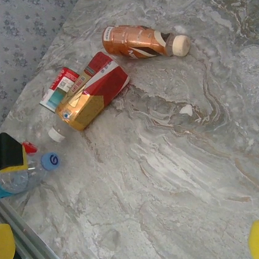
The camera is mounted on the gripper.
How much more must the gripper move forward for its fingers to be level with the orange-brown bottle @ (135, 40) in mm?

Approx. 384mm.

how far left-right is the orange-brown bottle @ (135, 40) relative to the hand
(in mm)

11mm to the right or so.

Based on the wrist camera, what up or down move of the end effector aligns it with the orange-brown bottle @ (135, 40) in mm?

You need 57mm up.

